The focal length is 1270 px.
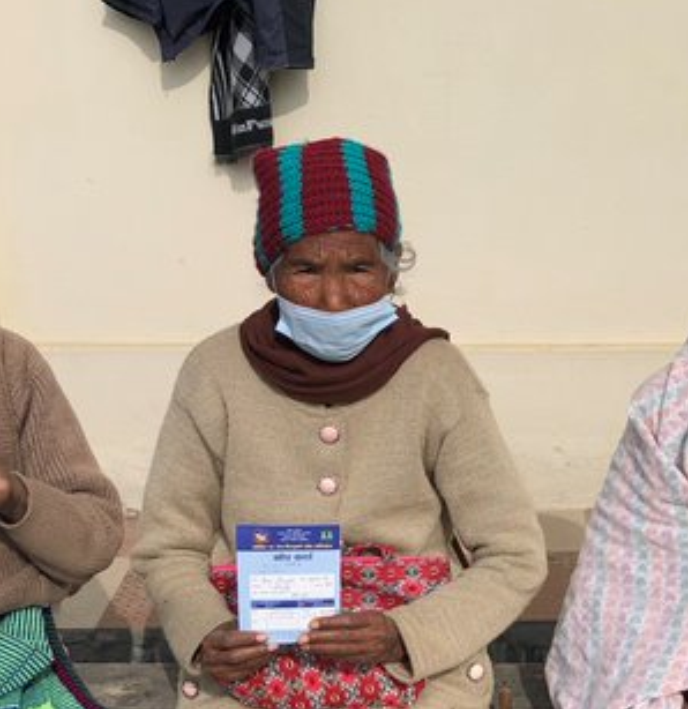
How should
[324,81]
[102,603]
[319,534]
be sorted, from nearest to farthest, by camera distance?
[319,534]
[102,603]
[324,81]

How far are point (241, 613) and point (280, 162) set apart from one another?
84 cm

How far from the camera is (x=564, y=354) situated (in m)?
4.61

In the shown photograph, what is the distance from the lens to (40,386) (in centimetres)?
255

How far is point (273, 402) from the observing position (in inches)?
97.9

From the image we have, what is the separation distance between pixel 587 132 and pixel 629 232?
38 centimetres

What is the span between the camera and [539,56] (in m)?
4.39

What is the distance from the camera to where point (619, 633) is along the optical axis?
92.3 inches

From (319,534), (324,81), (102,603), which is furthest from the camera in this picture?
(324,81)

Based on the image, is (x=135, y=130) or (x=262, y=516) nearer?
(x=262, y=516)

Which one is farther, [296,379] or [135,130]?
[135,130]

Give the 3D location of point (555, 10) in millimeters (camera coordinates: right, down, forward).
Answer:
(700, -1132, 4344)

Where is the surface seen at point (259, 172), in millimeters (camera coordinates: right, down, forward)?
(-162, -348, 2486)

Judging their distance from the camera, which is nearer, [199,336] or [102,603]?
[102,603]

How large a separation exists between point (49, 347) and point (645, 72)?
2287 millimetres

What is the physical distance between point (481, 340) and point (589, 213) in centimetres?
58

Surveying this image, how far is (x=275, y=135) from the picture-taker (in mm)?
4460

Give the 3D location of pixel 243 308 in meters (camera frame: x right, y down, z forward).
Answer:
(-0.36, -0.16, 4.61)

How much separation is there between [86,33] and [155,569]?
2.45 meters

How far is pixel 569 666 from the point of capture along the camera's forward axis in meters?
2.45

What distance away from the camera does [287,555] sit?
85.3 inches

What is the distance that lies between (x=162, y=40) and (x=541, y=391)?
178 centimetres

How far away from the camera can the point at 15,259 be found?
180 inches
